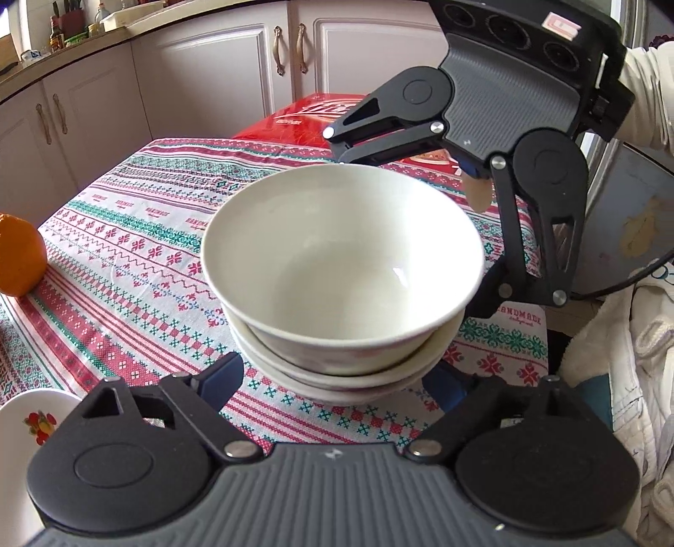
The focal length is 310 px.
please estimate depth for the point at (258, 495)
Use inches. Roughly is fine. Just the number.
2

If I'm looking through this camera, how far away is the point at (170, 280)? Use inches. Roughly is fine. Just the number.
9

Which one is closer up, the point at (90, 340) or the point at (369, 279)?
point at (369, 279)

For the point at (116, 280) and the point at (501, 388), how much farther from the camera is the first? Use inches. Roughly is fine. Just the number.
6

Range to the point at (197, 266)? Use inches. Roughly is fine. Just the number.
9

